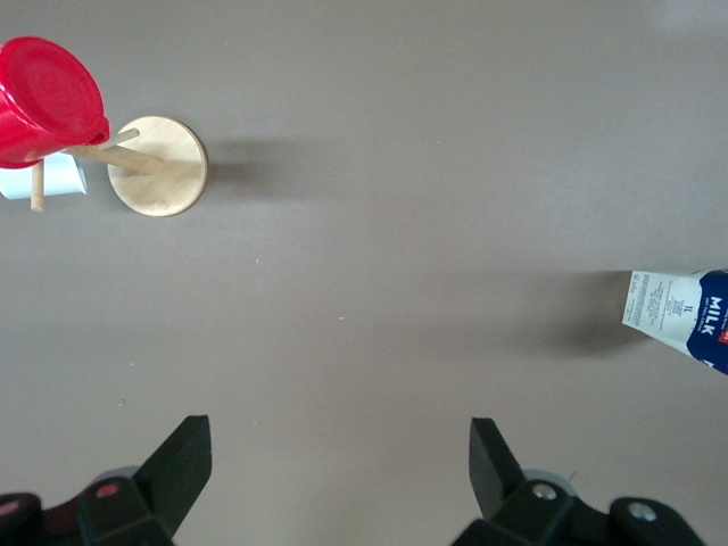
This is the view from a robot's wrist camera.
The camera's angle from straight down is 6°.
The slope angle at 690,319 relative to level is 78°.
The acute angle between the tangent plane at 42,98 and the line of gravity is 19°.
